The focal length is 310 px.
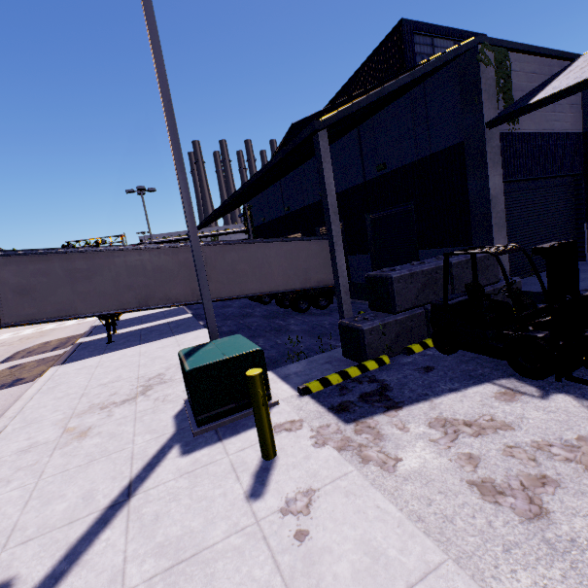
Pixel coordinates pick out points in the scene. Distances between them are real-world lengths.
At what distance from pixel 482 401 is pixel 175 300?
12205 mm

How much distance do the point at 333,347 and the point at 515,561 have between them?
7.62 m

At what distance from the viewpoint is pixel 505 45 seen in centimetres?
977

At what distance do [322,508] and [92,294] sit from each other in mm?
12666

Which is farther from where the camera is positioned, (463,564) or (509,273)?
(509,273)

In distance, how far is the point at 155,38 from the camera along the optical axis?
580 centimetres

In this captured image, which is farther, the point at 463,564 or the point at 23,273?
the point at 23,273

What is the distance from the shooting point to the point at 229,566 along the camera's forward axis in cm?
281

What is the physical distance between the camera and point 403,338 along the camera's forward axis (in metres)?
7.51

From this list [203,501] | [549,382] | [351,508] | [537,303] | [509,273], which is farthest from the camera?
[509,273]

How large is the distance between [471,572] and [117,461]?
15.0ft

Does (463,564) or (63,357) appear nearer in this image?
(463,564)

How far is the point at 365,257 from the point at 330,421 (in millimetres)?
12085

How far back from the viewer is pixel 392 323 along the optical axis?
24.0 feet

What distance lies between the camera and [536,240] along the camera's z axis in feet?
38.3

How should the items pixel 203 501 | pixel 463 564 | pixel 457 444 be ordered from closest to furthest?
1. pixel 463 564
2. pixel 203 501
3. pixel 457 444

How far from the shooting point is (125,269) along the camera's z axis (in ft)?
42.3

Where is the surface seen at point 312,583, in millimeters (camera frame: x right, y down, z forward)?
(147, 2346, 2567)

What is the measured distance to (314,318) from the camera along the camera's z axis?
49.8 ft

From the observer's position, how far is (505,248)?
19.4ft

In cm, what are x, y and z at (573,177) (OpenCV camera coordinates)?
(1107, -463, 1247)

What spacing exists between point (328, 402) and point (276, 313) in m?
12.0

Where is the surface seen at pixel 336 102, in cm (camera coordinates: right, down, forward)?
(213, -960, 1547)
